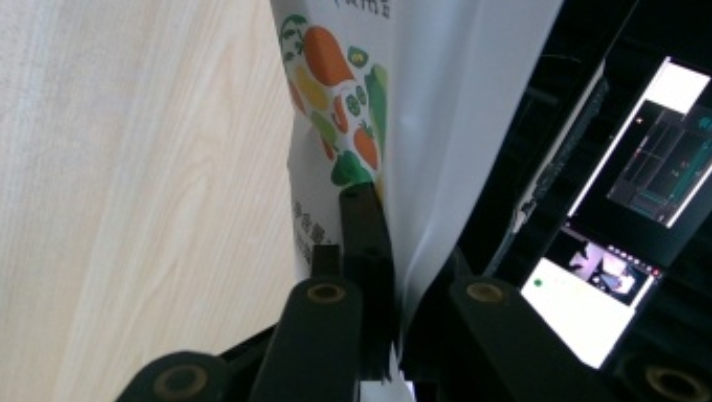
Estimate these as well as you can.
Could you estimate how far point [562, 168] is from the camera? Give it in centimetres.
155 cm

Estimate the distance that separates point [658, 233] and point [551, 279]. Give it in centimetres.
37 cm

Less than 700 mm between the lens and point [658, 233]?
no

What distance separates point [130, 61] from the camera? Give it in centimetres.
21 cm

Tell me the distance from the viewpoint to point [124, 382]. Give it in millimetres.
340 mm

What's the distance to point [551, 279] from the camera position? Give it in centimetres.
167 cm

